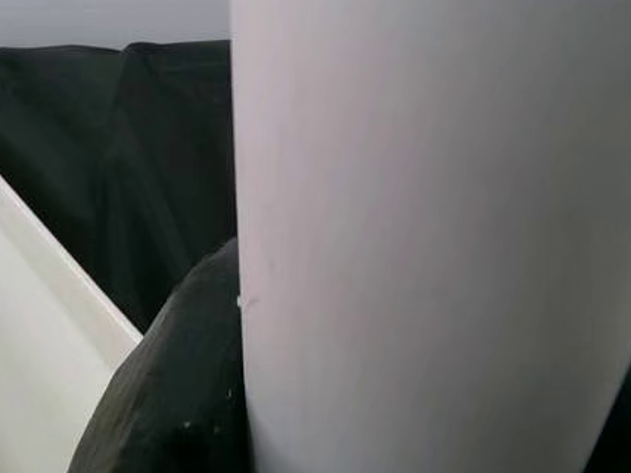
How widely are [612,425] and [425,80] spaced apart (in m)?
0.040

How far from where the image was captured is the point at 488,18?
4.3cm

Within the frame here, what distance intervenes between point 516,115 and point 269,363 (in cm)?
3.2

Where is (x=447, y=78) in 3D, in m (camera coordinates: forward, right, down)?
(0.046, 0.010, -0.012)

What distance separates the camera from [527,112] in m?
0.046

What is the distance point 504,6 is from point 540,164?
0.044ft

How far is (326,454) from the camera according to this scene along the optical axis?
5.8 cm

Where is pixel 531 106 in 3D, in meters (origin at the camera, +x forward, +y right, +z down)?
(0.046, 0.017, -0.010)

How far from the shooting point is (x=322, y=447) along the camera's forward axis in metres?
0.057

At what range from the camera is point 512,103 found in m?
0.046

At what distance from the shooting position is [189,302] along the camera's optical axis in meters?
0.068

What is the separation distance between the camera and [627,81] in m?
0.045

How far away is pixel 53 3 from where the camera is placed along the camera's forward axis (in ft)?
1.478

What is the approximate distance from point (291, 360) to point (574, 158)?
0.031 meters

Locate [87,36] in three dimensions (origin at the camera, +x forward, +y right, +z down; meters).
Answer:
(0.467, -0.183, -0.161)

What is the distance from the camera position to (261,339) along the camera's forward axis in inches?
2.26
